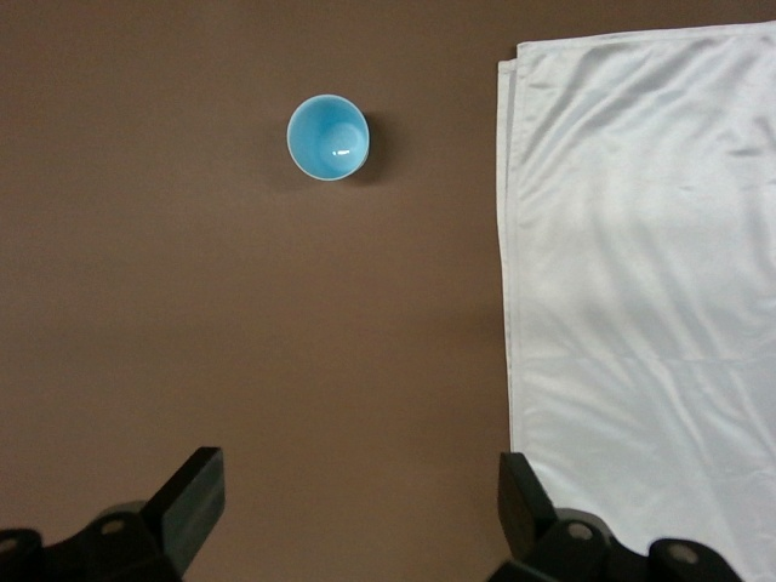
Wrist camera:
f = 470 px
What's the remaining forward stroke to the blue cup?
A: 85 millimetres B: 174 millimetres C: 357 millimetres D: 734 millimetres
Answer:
C
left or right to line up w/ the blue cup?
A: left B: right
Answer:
A
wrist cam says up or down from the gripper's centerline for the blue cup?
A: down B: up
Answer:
B
